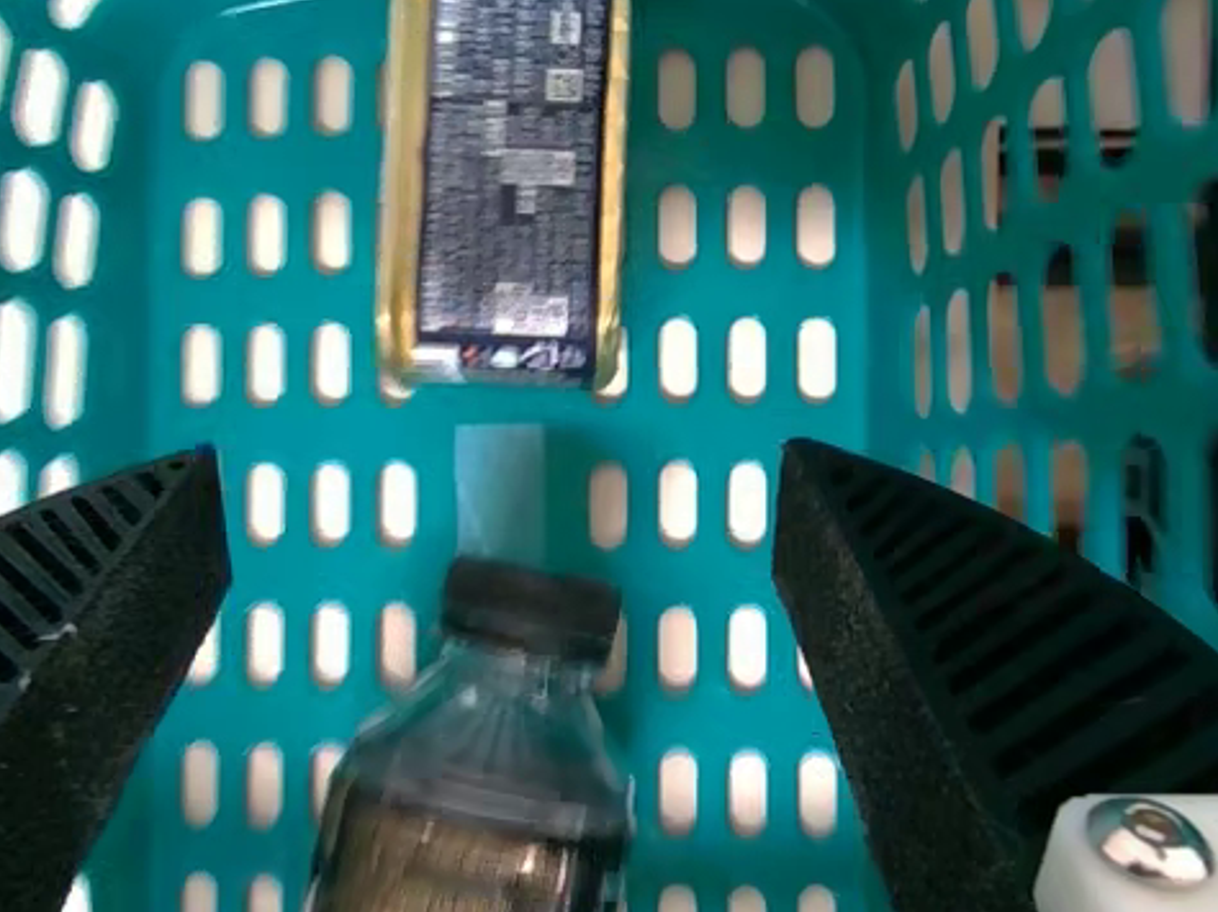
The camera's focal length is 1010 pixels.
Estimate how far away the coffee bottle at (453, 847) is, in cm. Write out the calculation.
Physical size ≈ 6.2 cm
Endpoints: (323, 821), (620, 882)
Size in the image = √((620 − 323)² + (882 − 821)²) = 303 px
Depth = focal length × physical size / size in the image = 1010 × 6.2 / 303 = 20.7 cm
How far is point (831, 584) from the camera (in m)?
0.112
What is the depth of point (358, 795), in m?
0.202
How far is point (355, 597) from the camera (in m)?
0.264
